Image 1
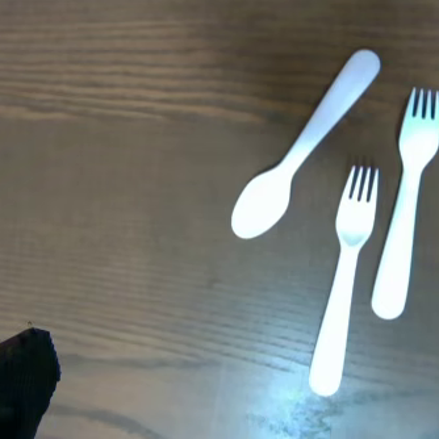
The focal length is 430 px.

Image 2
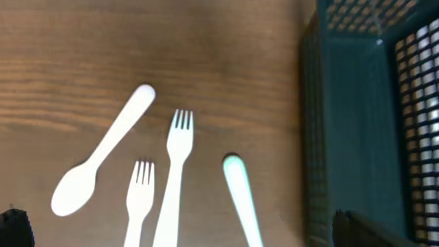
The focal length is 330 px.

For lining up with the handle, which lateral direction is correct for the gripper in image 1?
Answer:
right
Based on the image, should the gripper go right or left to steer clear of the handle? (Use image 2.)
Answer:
right
